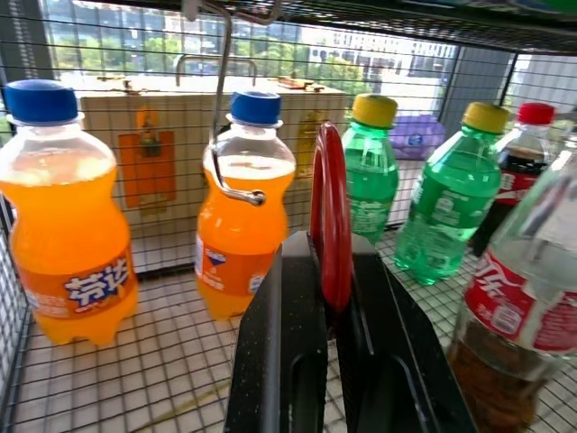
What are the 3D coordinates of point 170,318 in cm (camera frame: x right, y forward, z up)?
(-8.8, 26.6, -7.6)

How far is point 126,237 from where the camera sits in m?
0.226

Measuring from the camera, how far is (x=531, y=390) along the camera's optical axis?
0.179 meters

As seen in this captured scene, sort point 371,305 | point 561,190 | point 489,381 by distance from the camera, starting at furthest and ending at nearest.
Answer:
point 489,381 > point 561,190 > point 371,305

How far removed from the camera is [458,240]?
12.18 inches

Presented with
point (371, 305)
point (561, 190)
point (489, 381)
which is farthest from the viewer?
point (489, 381)

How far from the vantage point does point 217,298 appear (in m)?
0.250

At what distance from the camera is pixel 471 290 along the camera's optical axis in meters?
0.178

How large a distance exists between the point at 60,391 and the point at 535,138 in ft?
1.403

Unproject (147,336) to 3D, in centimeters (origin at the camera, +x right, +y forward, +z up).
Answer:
(-9.9, 24.9, -8.4)

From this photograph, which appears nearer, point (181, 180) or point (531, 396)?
point (531, 396)

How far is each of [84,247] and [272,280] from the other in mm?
170

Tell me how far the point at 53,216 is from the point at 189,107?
0.174 m

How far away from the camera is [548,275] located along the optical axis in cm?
14.9

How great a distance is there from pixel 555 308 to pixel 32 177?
247 mm

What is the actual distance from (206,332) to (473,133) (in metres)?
0.257

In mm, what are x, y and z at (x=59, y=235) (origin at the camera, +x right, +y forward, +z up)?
(-123, 192, -11)

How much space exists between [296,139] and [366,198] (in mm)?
159

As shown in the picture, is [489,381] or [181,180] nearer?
[489,381]

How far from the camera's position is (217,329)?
26.1cm

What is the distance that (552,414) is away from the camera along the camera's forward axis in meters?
0.220

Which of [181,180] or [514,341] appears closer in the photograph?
[514,341]

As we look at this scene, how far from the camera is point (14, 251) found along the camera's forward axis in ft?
0.628
